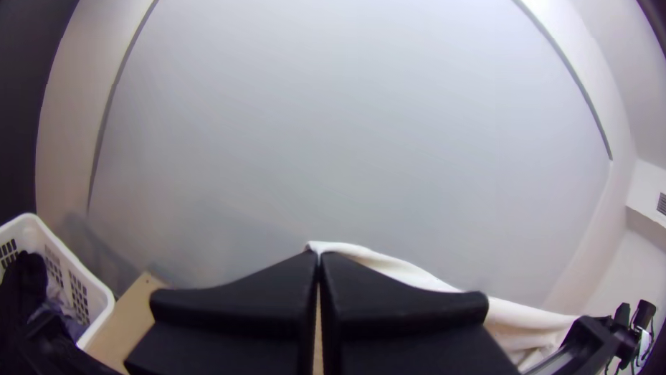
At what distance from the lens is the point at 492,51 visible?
486mm

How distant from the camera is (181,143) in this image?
520 millimetres

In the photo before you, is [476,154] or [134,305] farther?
[476,154]

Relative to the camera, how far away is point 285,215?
1.894ft

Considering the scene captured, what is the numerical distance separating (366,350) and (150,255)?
0.822 m

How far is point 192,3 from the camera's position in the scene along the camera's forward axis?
0.423 metres

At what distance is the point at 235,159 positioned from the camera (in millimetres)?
537

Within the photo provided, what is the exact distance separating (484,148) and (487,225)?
22.2 centimetres

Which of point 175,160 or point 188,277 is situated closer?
point 175,160

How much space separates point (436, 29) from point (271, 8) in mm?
393

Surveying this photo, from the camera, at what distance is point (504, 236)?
2.051ft

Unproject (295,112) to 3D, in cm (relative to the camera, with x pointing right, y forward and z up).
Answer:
(-8.0, 51.7, 16.2)

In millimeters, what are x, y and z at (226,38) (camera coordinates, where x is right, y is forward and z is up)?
(-243, 461, 351)

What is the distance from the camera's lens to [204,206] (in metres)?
0.564

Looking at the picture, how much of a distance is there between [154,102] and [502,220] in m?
1.022

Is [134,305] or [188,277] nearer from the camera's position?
[134,305]

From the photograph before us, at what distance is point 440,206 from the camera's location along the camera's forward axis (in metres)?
0.587

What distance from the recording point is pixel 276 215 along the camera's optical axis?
57.6 cm

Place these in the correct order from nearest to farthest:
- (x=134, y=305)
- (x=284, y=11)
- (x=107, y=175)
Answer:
(x=134, y=305), (x=284, y=11), (x=107, y=175)

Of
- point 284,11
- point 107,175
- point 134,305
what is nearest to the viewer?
point 134,305

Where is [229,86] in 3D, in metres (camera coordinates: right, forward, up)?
(-0.233, 0.493, 0.231)

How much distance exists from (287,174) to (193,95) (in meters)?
0.304

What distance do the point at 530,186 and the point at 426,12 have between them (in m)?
0.576
